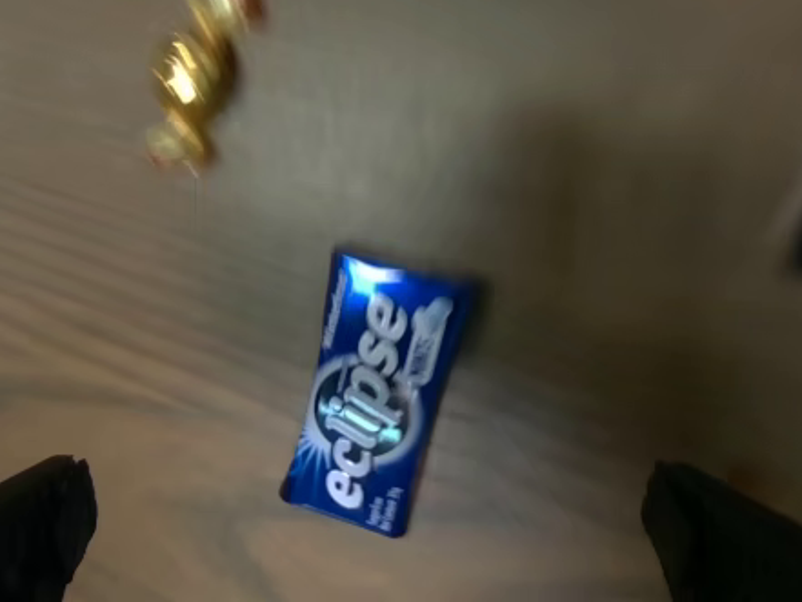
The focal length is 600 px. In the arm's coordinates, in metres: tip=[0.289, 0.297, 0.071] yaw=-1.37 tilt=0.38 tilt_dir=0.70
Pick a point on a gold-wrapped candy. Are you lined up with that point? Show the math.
Gold-wrapped candy: pixel (199, 66)
Spot straight below the gripper: (423, 360)
Gap right in the image ~ -0.070 m
Gap up in the image ~ 0.079 m
Image right, in the arm's axes = (cos(yaw), sin(yaw)) = (cos(-1.37), sin(-1.37)) = (0.199, -0.980)
Image up, in the arm's axes = (-sin(yaw), cos(yaw)) = (0.980, 0.199)
Move = gap right * image right + gap up * image up = -0.070 * (0.199, -0.980) + 0.079 * (0.980, 0.199) = (0.063, 0.084) m
Target = tip + move = (0.289, 0.297) + (0.063, 0.084) = (0.352, 0.381) m
Length of the move = sqrt(0.063**2 + 0.084**2) = 0.105 m
Lined up (within 0.02 m)? 0.105 >= 0.02, so no
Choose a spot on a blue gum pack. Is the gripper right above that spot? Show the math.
Blue gum pack: pixel (379, 393)
Spot straight below the gripper: (423, 360)
Gap right in the image ~ -0.012 m
Gap up in the image ~ -0.010 m
Image right, in the arm's axes = (cos(yaw), sin(yaw)) = (cos(-1.37), sin(-1.37)) = (0.199, -0.980)
Image up, in the arm's axes = (-sin(yaw), cos(yaw)) = (0.980, 0.199)
Move = gap right * image right + gap up * image up = -0.012 * (0.199, -0.980) + (-0.010) * (0.980, 0.199) = (-0.012, 0.010) m
Target = tip + move = (0.289, 0.297) + (-0.012, 0.010) = (0.277, 0.307) m
Length of the move = sqrt((-0.012)**2 + 0.010**2) = 0.016 m
Lined up (within 0.02 m)? 0.016 < 0.02, so yes
